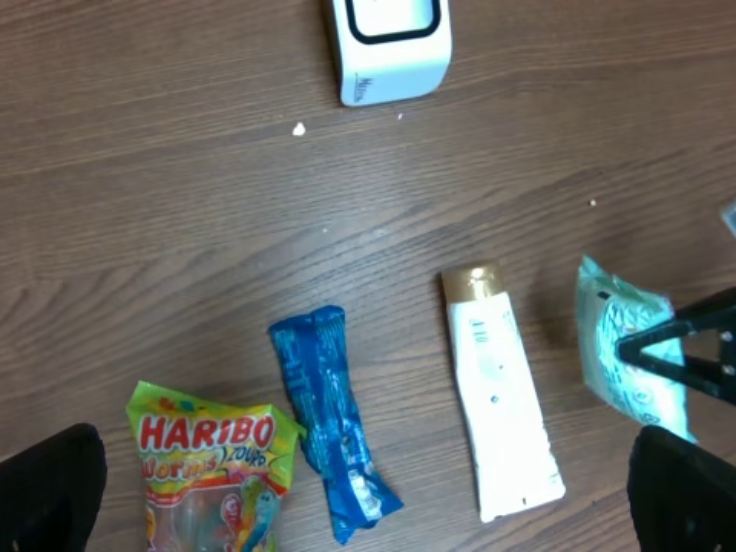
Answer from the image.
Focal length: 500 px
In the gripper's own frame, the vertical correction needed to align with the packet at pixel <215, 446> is 0.199 m down.
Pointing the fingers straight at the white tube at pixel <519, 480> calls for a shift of 0.133 m to the right and 0.262 m down.
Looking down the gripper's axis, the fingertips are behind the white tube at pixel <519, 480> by 0.226 m.
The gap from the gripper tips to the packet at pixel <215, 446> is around 0.301 m.
